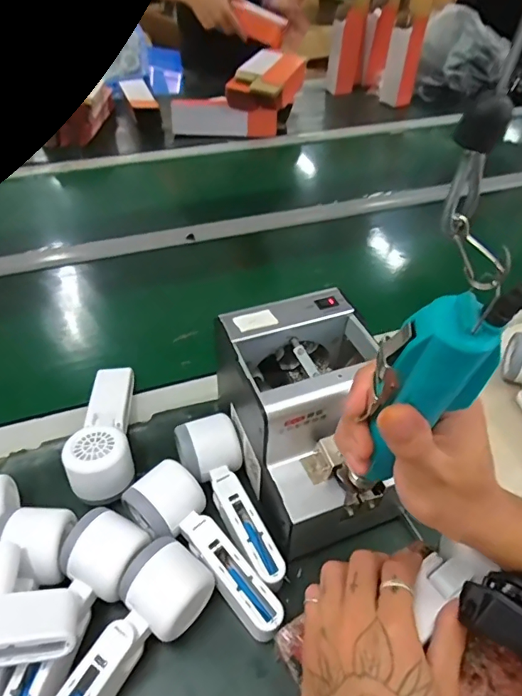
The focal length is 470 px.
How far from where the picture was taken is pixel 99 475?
422 mm

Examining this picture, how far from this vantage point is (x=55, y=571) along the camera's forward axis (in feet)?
1.225

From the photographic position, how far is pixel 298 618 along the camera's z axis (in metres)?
0.348

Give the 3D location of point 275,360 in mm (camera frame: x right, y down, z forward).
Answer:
(14, 12, 449)

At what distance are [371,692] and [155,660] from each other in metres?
0.178

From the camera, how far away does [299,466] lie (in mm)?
393

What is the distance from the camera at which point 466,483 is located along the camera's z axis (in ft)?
0.894

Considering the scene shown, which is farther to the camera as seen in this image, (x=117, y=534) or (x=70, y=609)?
(x=117, y=534)

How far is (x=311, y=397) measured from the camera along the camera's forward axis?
1.196 ft

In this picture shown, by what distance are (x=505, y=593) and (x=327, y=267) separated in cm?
50.3

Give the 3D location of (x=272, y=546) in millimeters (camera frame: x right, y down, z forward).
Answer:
(10, 163, 389)

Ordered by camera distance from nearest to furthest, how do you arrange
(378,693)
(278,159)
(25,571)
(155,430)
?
1. (378,693)
2. (25,571)
3. (155,430)
4. (278,159)

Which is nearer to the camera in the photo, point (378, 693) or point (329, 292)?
point (378, 693)

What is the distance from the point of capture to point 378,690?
0.269 m

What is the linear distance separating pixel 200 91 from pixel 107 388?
4.084 ft

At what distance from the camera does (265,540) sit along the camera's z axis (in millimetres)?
392

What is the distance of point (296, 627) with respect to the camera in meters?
0.345

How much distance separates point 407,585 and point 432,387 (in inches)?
6.16

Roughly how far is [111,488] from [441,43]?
145.3cm

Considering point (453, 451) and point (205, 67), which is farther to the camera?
point (205, 67)

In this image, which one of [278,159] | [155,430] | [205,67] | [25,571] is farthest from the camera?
[205,67]

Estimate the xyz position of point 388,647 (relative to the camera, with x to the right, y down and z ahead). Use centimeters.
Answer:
(7.4, 17.5, 27.6)

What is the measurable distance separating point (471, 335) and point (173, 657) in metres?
0.333
